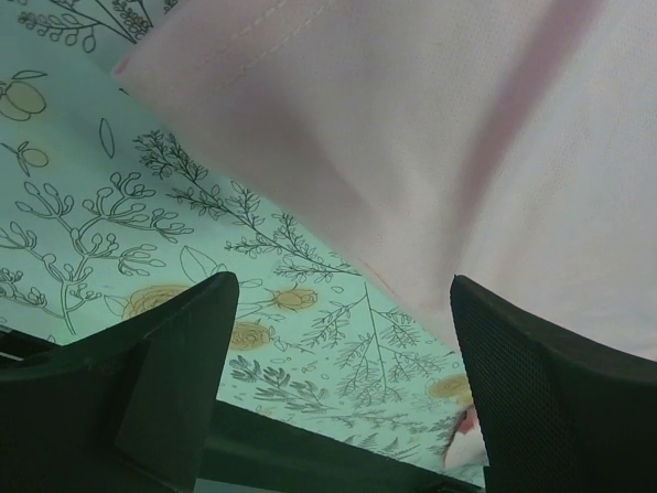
The gripper must shift which way to line up with the pink cloth at (x=493, y=124), left or right?
right
How much more forward travel do the fingers need to be level with the pink cloth at (x=493, y=124) (mm)?
42
